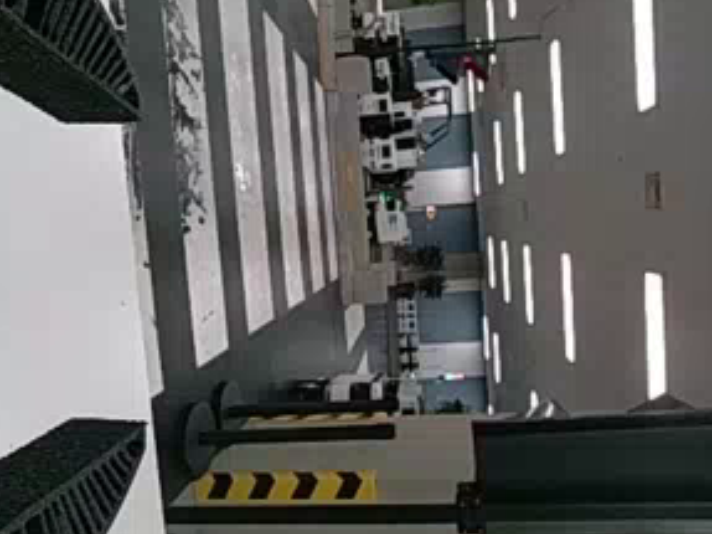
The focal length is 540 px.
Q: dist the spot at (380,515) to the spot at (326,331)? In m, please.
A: 4.04
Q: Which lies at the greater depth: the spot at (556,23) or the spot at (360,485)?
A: spot at (556,23)
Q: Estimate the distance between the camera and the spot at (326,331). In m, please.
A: 5.46
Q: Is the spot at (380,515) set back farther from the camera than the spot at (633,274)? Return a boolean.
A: false
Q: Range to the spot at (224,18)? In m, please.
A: 3.11
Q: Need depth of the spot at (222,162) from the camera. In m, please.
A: 2.93
